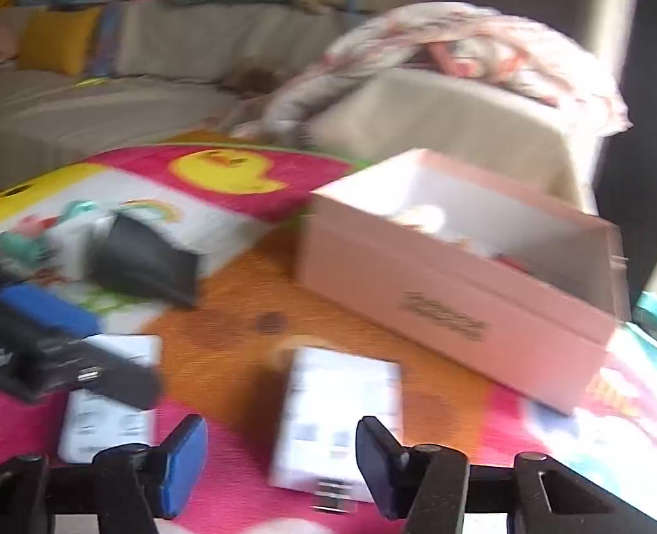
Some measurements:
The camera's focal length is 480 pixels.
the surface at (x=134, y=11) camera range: 132.2 centimetres.
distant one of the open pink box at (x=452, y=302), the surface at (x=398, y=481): The open pink box at (x=452, y=302).
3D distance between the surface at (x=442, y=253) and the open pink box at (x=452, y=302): 2.9 centimetres.
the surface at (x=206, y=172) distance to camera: 47.2 centimetres.
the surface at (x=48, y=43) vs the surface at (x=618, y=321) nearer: The surface at (x=618, y=321).
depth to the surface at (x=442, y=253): 26.0 centimetres.
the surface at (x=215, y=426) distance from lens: 20.6 centimetres.
